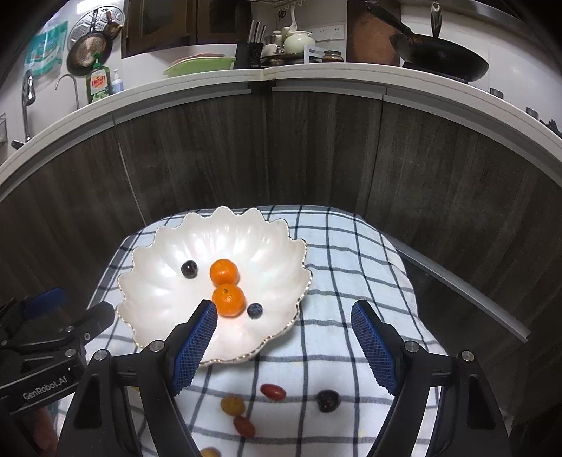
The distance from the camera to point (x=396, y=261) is 362 mm.
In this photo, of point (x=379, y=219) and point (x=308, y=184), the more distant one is point (x=308, y=184).
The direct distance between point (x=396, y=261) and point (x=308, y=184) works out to 355 mm.
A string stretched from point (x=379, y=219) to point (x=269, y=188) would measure 424 mm.
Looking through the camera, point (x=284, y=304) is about 277 mm away.
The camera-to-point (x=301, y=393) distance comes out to 207 mm.
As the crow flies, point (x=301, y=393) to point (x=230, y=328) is 127 mm.
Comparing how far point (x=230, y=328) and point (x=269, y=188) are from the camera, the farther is point (x=269, y=188).
